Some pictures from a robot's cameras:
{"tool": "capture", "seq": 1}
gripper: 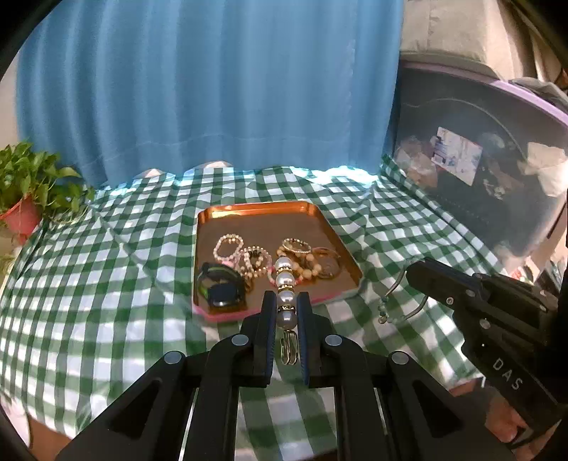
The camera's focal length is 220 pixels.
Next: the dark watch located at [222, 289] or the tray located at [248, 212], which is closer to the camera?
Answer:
The dark watch
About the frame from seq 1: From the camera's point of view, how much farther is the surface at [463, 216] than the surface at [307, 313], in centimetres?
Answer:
33.2 centimetres
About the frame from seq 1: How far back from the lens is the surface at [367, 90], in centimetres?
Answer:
48.8 centimetres
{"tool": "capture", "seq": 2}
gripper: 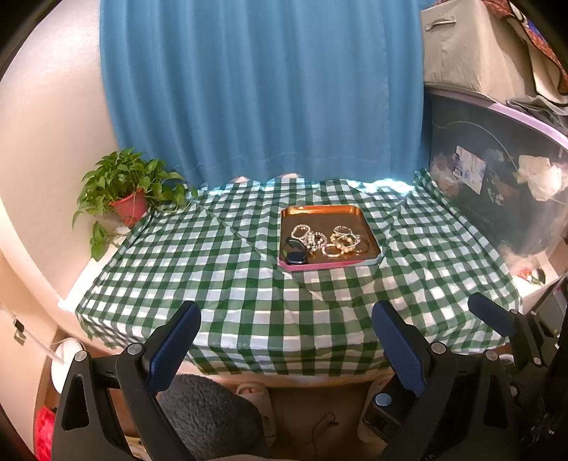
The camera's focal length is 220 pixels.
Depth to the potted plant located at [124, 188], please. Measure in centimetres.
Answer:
61.0 centimetres
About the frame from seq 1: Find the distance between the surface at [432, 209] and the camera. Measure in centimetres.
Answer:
50.7 centimetres
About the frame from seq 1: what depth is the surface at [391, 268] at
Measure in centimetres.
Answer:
35.3 centimetres
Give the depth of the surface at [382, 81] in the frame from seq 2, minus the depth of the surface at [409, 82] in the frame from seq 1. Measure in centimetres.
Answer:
7.2 centimetres
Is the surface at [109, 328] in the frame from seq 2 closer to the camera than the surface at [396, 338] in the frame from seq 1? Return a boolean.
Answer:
False
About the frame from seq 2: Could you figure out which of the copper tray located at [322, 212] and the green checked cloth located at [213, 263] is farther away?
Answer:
The copper tray
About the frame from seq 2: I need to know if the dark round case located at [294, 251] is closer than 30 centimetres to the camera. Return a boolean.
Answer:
False
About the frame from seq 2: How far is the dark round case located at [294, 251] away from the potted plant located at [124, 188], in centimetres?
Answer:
63.6 centimetres
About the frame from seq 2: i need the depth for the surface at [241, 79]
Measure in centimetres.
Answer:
58.9 centimetres
